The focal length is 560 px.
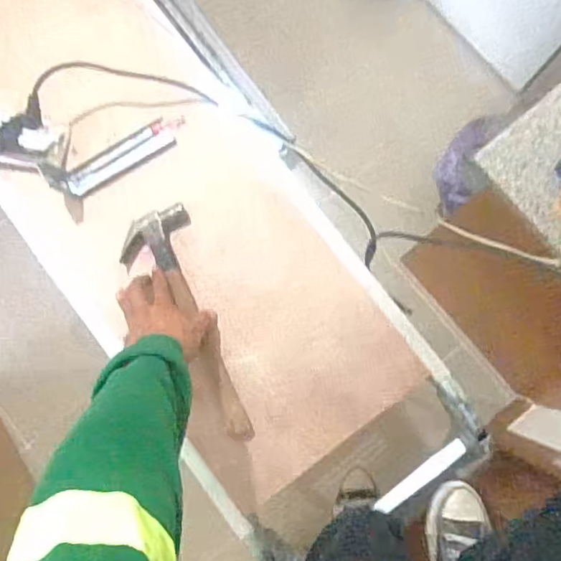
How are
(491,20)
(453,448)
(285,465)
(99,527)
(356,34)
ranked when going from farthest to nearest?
(356,34) > (491,20) > (453,448) > (285,465) > (99,527)

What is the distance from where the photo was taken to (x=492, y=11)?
1.607 m

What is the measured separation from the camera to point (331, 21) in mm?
1848

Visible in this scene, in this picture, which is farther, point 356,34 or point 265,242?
point 356,34

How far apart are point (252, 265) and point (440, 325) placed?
1.046 metres

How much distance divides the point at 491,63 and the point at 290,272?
4.294 ft

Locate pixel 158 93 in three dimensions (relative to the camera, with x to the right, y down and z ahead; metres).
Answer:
(-0.173, -0.264, 0.790)

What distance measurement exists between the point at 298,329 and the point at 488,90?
4.508 feet

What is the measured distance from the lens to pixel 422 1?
1.722 meters

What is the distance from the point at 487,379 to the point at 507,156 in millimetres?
931

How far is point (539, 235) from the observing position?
85.9 centimetres

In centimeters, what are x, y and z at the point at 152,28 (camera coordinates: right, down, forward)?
(-17.9, -35.3, 78.3)

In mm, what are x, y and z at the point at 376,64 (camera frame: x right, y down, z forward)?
(323, -729, 1884)

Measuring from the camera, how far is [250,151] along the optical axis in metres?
0.757

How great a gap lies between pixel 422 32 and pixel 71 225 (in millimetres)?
1440

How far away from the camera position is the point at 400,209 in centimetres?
205.0

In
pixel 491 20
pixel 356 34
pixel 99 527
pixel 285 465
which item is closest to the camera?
pixel 99 527

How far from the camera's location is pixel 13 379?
2.012m

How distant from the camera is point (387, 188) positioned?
2038mm

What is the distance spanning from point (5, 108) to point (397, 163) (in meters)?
1.477

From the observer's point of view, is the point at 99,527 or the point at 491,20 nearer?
the point at 99,527

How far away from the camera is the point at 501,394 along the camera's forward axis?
63.14 inches

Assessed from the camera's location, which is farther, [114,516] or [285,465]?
[285,465]
